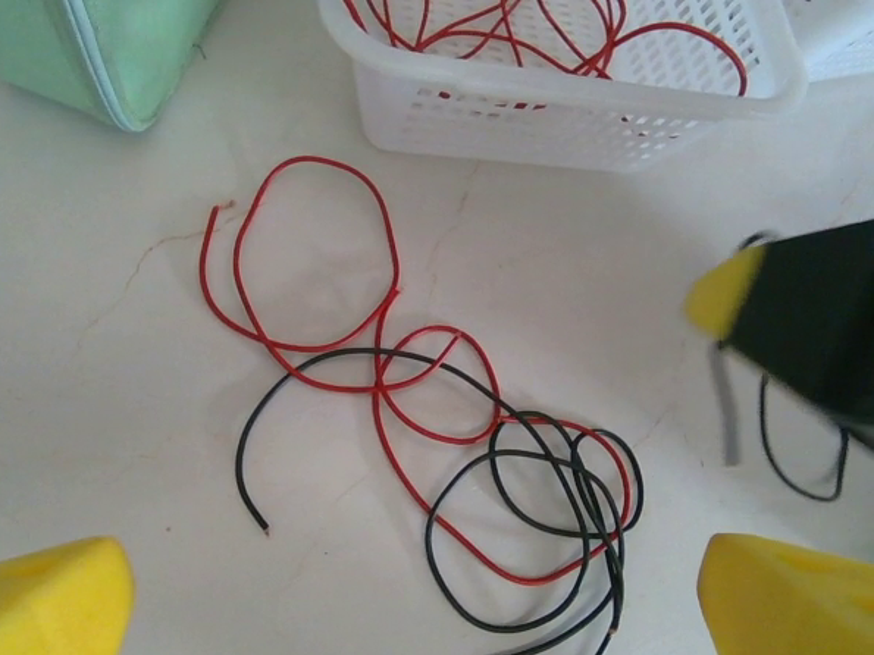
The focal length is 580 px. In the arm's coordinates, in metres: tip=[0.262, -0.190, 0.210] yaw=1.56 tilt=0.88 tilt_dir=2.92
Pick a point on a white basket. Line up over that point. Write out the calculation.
White basket: at (486, 109)
Where the gripper would land: (316, 587)
Offset right in the image ≈ 0.071 m
Offset up in the image ≈ 0.230 m
Image right, in the arm's axes = (cos(yaw), sin(yaw)) = (cos(1.56), sin(1.56)) = (0.011, 1.000)
Image up, in the arm's axes = (-sin(yaw), cos(yaw)) = (-1.000, 0.011)
Move = offset right * image right + offset up * image up = 0.071 * (0.011, 1.000) + 0.230 * (-1.000, 0.011) = (-0.229, 0.074) m
New position = tip + move = (0.262, -0.190) + (-0.229, 0.074) = (0.033, -0.116) m
Length of the move = sqrt((-0.229)^2 + 0.074^2) = 0.241 m
Lined up before the move (within 0.02 m)? 0.241 >= 0.02, so no
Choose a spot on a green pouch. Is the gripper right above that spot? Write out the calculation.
Green pouch: at (105, 58)
Where the gripper would land: (316, 587)
Offset right in the image ≈ -0.113 m
Offset up in the image ≈ 0.222 m
Image right, in the arm's axes = (cos(yaw), sin(yaw)) = (cos(1.56), sin(1.56)) = (0.011, 1.000)
Image up, in the arm's axes = (-sin(yaw), cos(yaw)) = (-1.000, 0.011)
Move = offset right * image right + offset up * image up = -0.113 * (0.011, 1.000) + 0.222 * (-1.000, 0.011) = (-0.223, -0.111) m
New position = tip + move = (0.262, -0.190) + (-0.223, -0.111) = (0.039, -0.301) m
Length of the move = sqrt((-0.223)^2 + (-0.111)^2) = 0.249 m
Lined up (within 0.02 m)? 0.249 >= 0.02, so no
